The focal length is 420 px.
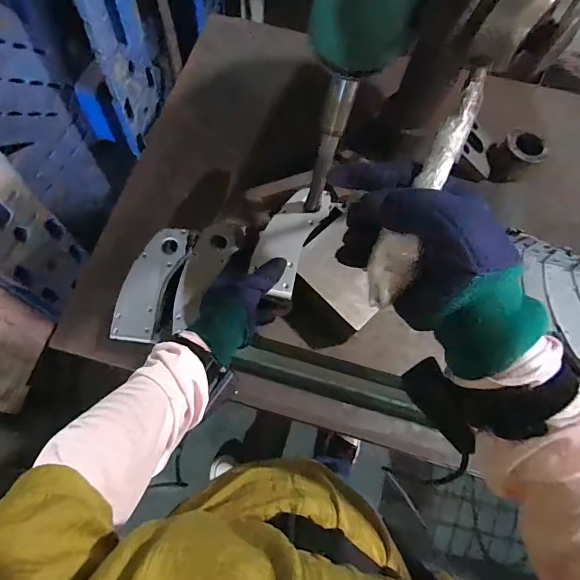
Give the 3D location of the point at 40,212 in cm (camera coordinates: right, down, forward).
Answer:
(-45.0, -14.1, 71.5)

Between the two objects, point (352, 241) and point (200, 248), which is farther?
point (200, 248)

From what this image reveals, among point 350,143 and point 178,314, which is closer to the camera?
point 178,314

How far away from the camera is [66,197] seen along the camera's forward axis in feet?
3.13

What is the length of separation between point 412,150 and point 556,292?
1.063 ft

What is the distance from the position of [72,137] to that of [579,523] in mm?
1038

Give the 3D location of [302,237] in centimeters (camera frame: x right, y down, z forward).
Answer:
(1.4, -7.2, 55.4)

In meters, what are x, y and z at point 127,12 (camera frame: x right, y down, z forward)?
(-0.315, -0.535, 0.756)

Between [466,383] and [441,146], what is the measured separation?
16.3cm

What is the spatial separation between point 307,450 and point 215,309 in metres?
0.93

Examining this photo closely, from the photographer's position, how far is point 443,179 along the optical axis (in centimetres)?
28.9

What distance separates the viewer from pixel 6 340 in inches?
39.74

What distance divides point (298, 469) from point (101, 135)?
88.3 cm

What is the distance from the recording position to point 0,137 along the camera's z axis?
2.373 feet

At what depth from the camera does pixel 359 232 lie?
0.30 meters

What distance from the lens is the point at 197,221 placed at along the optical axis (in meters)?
0.72

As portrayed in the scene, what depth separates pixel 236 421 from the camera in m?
1.32

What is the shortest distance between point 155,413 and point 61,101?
0.76m

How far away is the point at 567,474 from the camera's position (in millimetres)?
269

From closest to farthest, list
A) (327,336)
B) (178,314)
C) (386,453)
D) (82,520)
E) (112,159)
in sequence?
(82,520)
(178,314)
(327,336)
(112,159)
(386,453)

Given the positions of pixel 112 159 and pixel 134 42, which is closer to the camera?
pixel 134 42

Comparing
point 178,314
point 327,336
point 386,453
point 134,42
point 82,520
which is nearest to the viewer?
point 82,520

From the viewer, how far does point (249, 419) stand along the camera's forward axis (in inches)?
52.25
